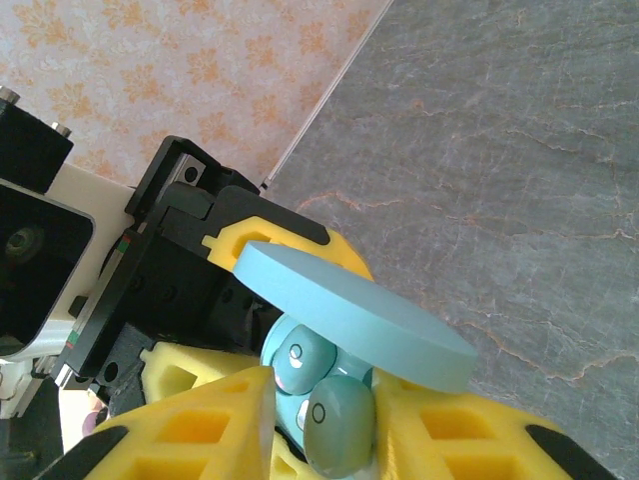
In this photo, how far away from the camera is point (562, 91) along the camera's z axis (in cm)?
37.4

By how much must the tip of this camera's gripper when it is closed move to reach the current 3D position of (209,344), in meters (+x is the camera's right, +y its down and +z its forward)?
(-0.043, 0.005, 0.053)

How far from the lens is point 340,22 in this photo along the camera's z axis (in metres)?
0.66

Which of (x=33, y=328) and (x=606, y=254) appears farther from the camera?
(x=606, y=254)

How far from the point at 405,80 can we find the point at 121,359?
49.9 cm

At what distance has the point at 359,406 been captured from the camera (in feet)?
0.27

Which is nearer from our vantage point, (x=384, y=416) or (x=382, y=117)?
(x=384, y=416)

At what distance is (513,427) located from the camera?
63 millimetres

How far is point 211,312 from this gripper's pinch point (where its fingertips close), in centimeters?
8.3

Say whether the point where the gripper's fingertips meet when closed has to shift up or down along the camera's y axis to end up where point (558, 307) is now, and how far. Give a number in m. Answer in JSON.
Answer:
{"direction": "down", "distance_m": 0.023}

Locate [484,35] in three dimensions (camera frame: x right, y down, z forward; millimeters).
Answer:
(190, -237, 457)

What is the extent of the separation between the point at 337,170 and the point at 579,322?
0.35m

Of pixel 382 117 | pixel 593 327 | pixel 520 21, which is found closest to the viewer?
pixel 593 327

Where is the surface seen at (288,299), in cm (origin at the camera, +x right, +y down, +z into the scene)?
(-0.7, 1.2, 7.5)

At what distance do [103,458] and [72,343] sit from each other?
90 mm

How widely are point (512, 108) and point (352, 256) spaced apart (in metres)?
0.37

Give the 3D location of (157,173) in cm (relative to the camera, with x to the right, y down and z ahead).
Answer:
(-6.1, -2.3, 14.2)

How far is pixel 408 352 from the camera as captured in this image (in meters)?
0.07

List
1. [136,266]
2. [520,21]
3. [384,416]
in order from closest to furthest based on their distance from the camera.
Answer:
[384,416] → [136,266] → [520,21]

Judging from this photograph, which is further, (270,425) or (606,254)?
(606,254)

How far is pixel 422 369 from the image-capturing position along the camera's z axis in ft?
0.23

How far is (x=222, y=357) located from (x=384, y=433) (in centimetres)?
6.8

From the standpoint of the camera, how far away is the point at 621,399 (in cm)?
27.7

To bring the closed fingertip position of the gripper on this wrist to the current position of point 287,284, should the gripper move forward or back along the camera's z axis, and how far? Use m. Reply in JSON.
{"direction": "back", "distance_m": 0.017}

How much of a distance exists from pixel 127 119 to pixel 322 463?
61.3 cm

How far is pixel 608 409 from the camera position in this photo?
0.920 feet

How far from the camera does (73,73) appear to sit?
51.2cm
